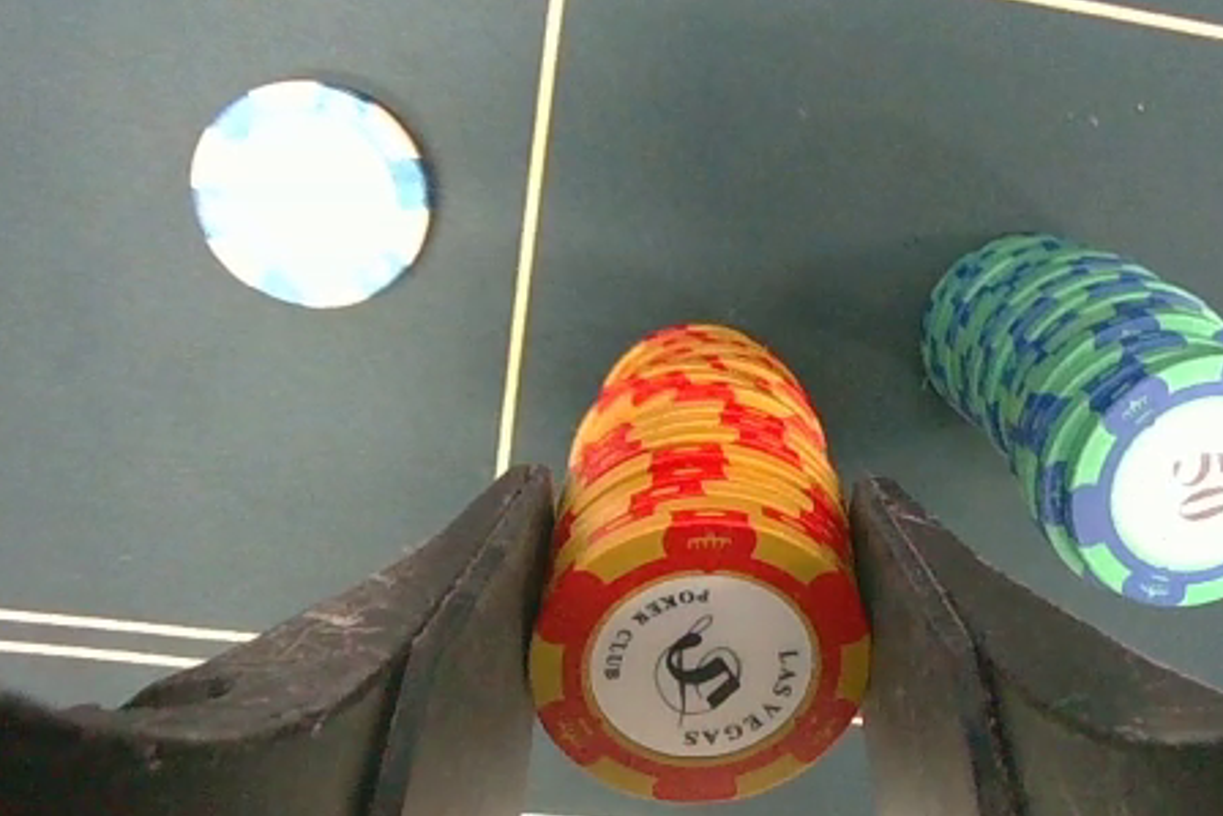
The white-blue chip is approximately 4.1 cm in width.
